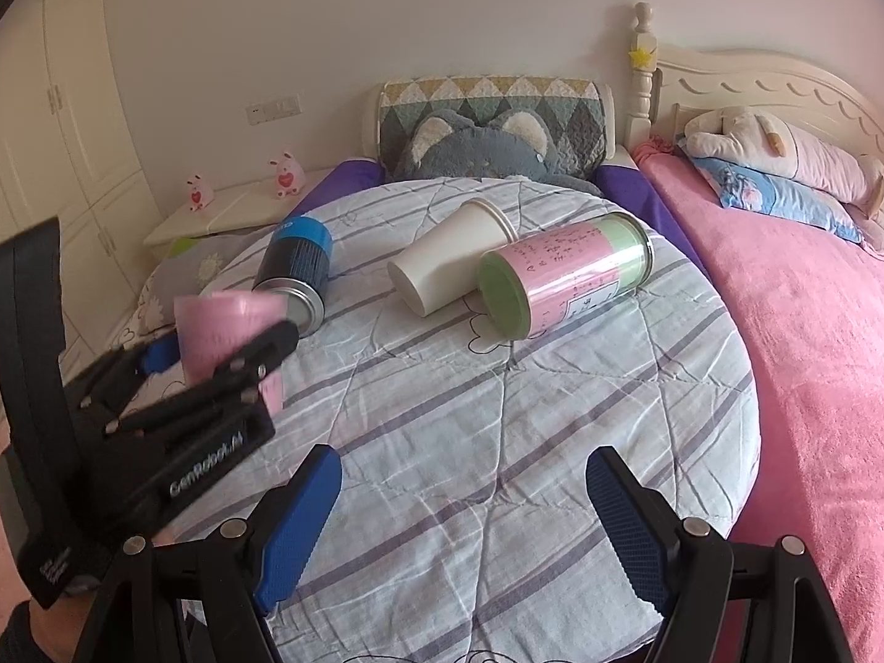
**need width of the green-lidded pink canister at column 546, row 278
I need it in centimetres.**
6.5 cm

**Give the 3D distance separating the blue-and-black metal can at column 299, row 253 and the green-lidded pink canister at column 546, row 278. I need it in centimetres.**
Looks like 20.0 cm.

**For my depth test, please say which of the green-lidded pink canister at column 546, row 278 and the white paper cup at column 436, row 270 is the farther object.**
The white paper cup sits farther back.

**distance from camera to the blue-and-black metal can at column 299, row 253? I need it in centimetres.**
The depth is 29.0 cm.

